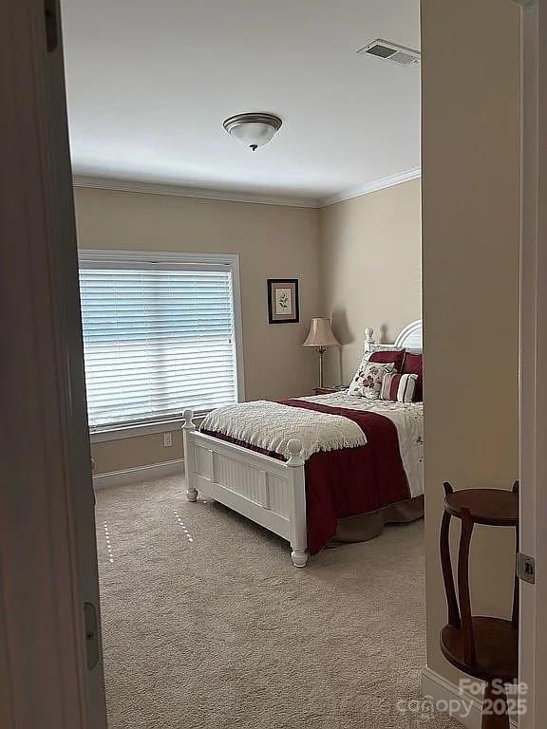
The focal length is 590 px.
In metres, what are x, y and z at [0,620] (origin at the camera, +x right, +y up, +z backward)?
(-0.32, -0.30, -0.68)

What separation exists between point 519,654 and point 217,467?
324cm

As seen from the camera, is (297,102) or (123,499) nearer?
(297,102)

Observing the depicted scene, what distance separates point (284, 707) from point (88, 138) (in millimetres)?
3554

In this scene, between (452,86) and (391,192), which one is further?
(391,192)

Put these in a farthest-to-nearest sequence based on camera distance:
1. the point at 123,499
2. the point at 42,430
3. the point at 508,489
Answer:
the point at 123,499, the point at 508,489, the point at 42,430

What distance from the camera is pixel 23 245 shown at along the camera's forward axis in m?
0.68

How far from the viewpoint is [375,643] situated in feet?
8.83

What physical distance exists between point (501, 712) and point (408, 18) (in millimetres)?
2656

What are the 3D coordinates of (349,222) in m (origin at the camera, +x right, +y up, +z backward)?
(0.79, 1.47, -6.11)

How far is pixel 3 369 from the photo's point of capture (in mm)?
673

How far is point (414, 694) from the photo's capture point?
232 centimetres

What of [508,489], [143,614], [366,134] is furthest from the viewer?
[366,134]

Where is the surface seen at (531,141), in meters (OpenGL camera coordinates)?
(0.54, 0.47, -1.23)

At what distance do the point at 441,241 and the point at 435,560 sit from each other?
3.91ft

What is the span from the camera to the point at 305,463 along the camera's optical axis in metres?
3.56

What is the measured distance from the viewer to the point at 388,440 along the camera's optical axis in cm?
396

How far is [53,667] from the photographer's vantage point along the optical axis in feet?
2.37

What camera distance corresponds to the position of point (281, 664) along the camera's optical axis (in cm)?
255

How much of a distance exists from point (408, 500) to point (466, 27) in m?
3.09

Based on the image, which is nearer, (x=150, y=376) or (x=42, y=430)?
(x=42, y=430)

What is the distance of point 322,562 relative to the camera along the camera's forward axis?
357 cm

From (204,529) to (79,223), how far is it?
280cm
